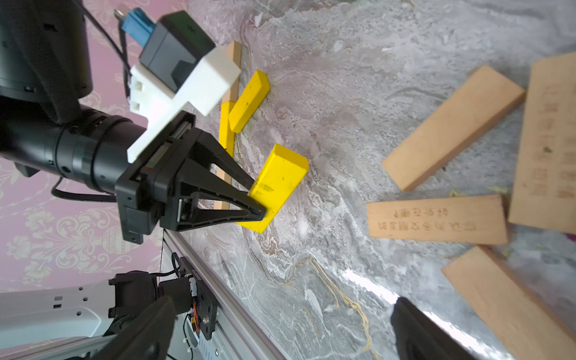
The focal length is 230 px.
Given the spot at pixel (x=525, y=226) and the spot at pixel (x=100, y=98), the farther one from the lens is the spot at pixel (x=100, y=98).
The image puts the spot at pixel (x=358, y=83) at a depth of twenty centimetres.
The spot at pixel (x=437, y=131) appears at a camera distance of fourteen centimetres.
